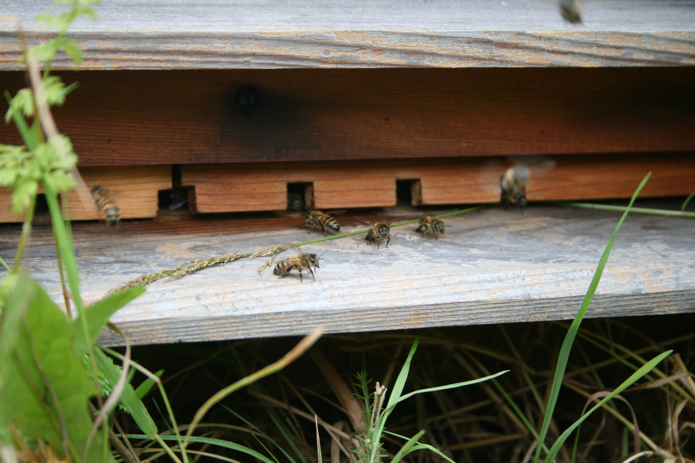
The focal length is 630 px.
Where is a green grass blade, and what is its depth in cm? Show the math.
Position in the image: (446, 386)
Opposite edges: (386, 407), (507, 370)
Span in the image = sqrt((507 - 386)**2 + (407 - 370)**2) = 127 px
True span ~ 3.3 cm
Distance = focal length * true span / span in the image = 630 * 3.3 / 127 = 16.4 cm
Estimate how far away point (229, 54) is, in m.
0.18
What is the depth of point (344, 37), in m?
0.18
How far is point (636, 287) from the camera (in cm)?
18.1
